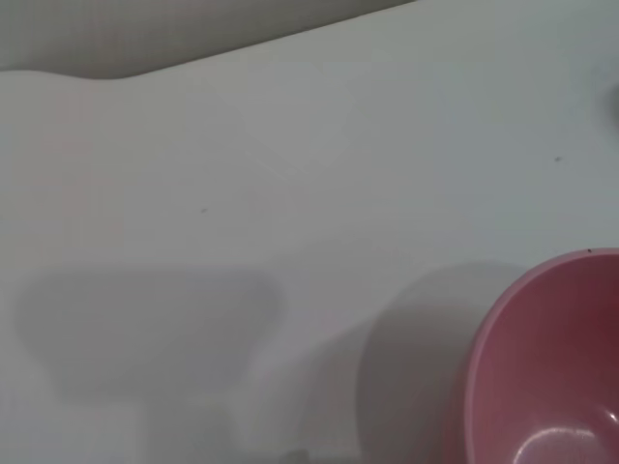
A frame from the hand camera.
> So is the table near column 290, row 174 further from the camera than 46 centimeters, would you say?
No.
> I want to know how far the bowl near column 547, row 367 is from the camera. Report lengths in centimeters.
23.5 centimeters.
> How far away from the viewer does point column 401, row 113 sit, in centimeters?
32.5 centimeters.
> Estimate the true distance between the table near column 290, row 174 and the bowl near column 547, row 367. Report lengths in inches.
5.7 inches.
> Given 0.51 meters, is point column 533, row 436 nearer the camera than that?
Yes.
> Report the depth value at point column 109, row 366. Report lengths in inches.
9.2 inches.
